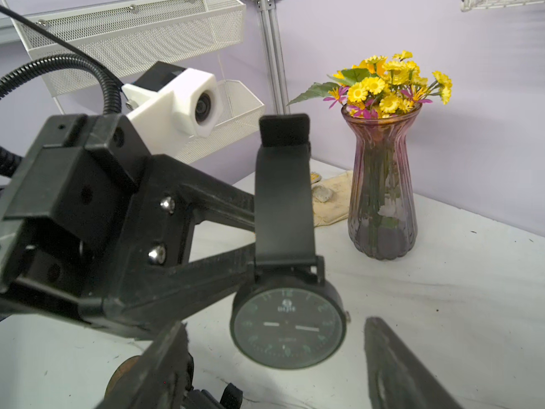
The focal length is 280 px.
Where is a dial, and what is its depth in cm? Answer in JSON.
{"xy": [287, 321], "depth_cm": 9.2}
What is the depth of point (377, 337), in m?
0.09
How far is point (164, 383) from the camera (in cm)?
7.8
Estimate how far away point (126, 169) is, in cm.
11.2
